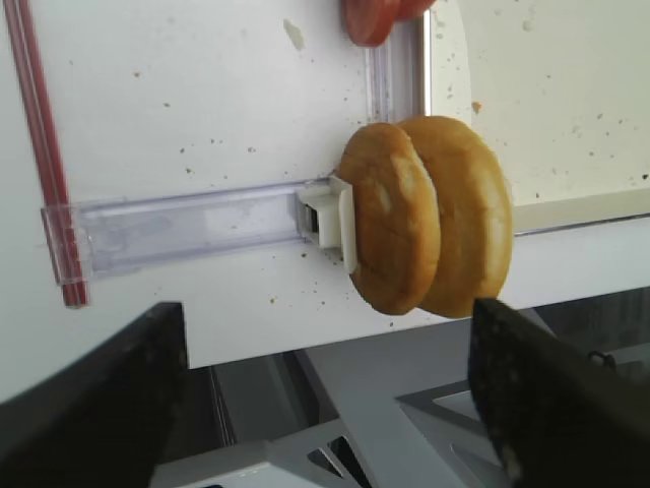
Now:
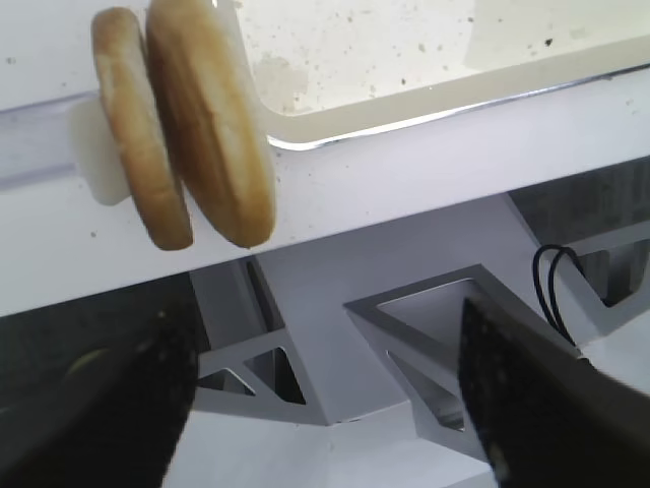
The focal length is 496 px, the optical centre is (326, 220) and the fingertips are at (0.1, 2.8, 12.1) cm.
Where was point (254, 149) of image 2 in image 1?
[510, 238]
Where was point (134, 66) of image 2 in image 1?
[422, 168]
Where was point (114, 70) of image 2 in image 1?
[412, 170]
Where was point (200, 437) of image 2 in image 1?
out of view
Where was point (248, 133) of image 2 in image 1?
[509, 225]
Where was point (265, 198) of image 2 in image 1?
[504, 276]
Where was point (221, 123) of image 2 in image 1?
[492, 216]
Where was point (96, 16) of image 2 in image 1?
[376, 128]
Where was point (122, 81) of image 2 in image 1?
[419, 178]
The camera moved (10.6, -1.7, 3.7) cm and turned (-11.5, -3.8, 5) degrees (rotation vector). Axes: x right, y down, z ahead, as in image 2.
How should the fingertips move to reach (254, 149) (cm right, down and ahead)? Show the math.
Match in image 1: (510, 238)
Lens distortion: small
Corrected for the turn = (510, 238) rotated by (11.5, 3.8, -5) degrees = (548, 118)
Shift in x = 548 − 254 = 294 px
Pixels from centre = 548 − 326 = 222 px
Depth = (focal length × move right − pixels from centre × move ahead) ÷ shift = (496 × 10.6 − 222 × 3.7) ÷ 294 = (5257.6 − 821.4) ÷ 294 = 4436.2 ÷ 294 = 15.1 cm
Right of the camera = (x − centre x) × depth ÷ focal length = (254 − 326) × 15.1 ÷ 496 = -2.2 cm
Down from the camera = (y − centre y) × depth ÷ focal length = (149 − 220) × 15.1 ÷ 496 = -2.2 cm
Offset = (right, down, depth) − fingertips = (-2.2, -2.2, 15.1) − (0.1, 2.8, 12.1) = (-2.3, -5.0, 3.0) cm
Is that point where the fingertips would close? no
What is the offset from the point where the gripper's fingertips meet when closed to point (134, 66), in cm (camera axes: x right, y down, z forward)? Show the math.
Match in image 1: (422, 168)
Lens distortion: small
Corrected for the turn = (422, 168) rotated by (11.5, 3.8, -5) degrees = (452, 52)
Shift in x = 452 − 134 = 318 px
Pixels from centre = 452 − 326 = 126 px
Depth = (focal length × move right − pixels from centre × move ahead) ÷ shift = (496 × 10.6 − 126 × 3.7) ÷ 318 = (5257.6 − 466.2) ÷ 318 = 4791.4 ÷ 318 = 15.1 cm
Right of the camera = (x − centre x) × depth ÷ focal length = (134 − 326) × 15.1 ÷ 496 = -5.8 cm
Down from the camera = (y − centre y) × depth ÷ focal length = (66 − 220) × 15.1 ÷ 496 = -4.7 cm
Offset = (right, down, depth) − fingertips = (-5.8, -4.7, 15.1) − (0.1, 2.8, 12.1) = (-5.9, -7.5, 3.0) cm
Is that point where the fingertips would close? no
